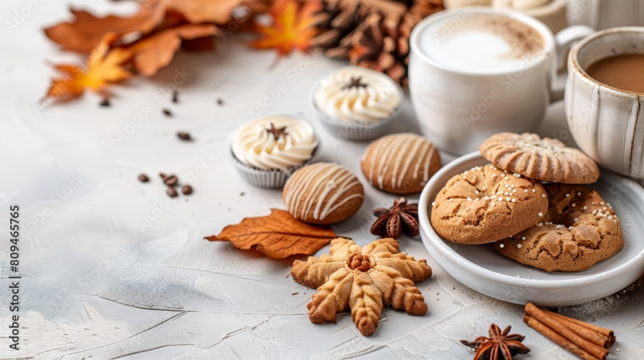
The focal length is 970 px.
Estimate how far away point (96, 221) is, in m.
0.546
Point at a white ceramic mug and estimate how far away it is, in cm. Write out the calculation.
Pixel: (483, 92)
Endpoints: (411, 102), (592, 31)
Apparent size = sqrt((592 - 411)**2 + (102 - 31)**2) = 194 px
Actual size ~ 11.1 cm
Distance from the camera = focal length * actual size / apparent size = 970 * 11.1 / 194 = 55.5 cm
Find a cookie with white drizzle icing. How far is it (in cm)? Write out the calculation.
Pixel: (322, 193)
Endpoints: (282, 195), (364, 191)
Apparent size = sqrt((364 - 282)**2 + (195 - 191)**2) = 82 px
Actual size ~ 4.5 cm
Distance from the camera = focal length * actual size / apparent size = 970 * 4.5 / 82 = 53.2 cm
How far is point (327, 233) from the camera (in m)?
0.532
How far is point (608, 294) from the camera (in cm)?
47.8
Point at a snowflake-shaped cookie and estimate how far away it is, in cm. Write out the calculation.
Pixel: (362, 281)
Endpoints: (297, 281), (431, 275)
Apparent size = sqrt((431 - 297)**2 + (281 - 275)**2) = 134 px
Actual size ~ 6.8 cm
Distance from the camera = focal length * actual size / apparent size = 970 * 6.8 / 134 = 49.2 cm
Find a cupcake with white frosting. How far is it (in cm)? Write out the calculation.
Pixel: (357, 102)
Endpoints: (313, 101), (400, 103)
Apparent size = sqrt((400 - 313)**2 + (103 - 101)**2) = 87 px
Actual size ~ 5.4 cm
Distance from the camera = focal length * actual size / apparent size = 970 * 5.4 / 87 = 60.2 cm
